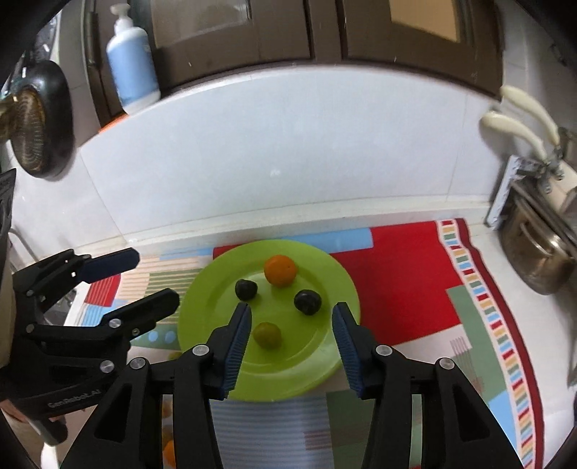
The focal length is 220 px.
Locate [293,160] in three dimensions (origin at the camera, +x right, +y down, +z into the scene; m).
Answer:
(0.002, -0.111, 0.267)

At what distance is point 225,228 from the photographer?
1.055 feet

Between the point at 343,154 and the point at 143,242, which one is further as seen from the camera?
the point at 143,242

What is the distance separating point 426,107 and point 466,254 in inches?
9.33

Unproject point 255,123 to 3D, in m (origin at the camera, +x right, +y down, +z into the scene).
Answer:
(-0.042, -0.145, 0.228)

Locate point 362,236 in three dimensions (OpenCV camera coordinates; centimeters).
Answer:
(10.5, -1.7, 32.0)

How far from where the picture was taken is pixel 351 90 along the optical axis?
203mm

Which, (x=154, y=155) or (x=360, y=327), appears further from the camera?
(x=154, y=155)

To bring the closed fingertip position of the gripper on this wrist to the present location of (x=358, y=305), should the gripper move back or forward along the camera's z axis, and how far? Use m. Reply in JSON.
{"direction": "forward", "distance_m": 0.106}

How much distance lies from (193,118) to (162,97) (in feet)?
0.268

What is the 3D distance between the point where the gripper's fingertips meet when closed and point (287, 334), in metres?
0.123

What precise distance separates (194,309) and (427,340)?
0.946 feet

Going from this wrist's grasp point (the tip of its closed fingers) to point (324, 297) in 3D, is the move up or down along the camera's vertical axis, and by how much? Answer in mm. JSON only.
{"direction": "down", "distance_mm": 23}

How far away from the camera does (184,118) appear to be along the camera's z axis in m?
0.210

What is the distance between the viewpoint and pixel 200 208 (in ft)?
1.004

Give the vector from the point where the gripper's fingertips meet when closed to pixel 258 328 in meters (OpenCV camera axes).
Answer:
(-0.037, 0.049, 0.095)

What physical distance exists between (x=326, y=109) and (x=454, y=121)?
0.195 metres

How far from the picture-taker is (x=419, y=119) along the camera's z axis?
22.3 centimetres

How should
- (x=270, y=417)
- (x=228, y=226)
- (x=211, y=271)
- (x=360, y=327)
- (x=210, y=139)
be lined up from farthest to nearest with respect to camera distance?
(x=228, y=226) → (x=211, y=271) → (x=210, y=139) → (x=270, y=417) → (x=360, y=327)

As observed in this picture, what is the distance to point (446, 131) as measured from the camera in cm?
23.0

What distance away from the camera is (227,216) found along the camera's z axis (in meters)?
0.319

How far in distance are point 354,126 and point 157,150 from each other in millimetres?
255

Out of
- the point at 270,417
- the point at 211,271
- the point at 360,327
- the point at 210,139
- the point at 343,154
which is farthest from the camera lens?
the point at 211,271

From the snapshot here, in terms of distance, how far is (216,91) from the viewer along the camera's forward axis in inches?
7.65

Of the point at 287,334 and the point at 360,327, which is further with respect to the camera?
the point at 287,334

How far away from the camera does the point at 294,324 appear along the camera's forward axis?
0.244 meters
